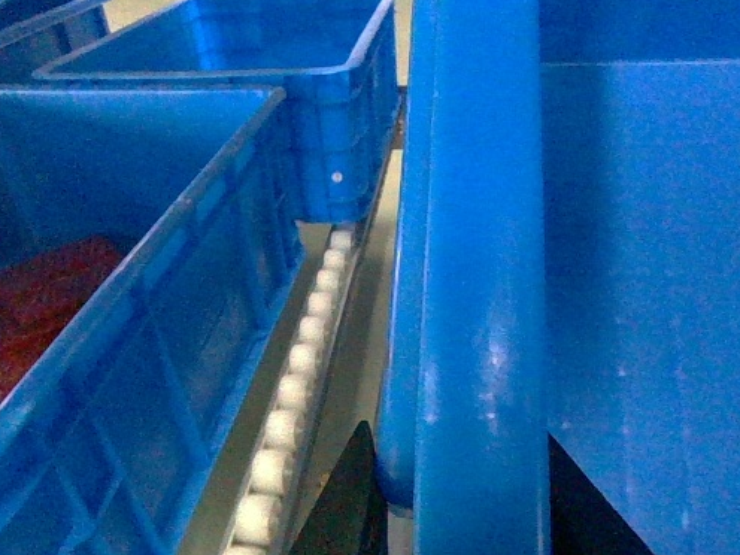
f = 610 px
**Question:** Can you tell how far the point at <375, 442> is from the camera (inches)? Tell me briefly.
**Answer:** The point at <375, 442> is at a depth of 3.6 inches.

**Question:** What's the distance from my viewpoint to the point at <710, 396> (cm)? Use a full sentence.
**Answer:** The z-distance from the camera to the point at <710, 396> is 21.7 centimeters.

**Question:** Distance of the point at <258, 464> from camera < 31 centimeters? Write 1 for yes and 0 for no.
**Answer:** 0

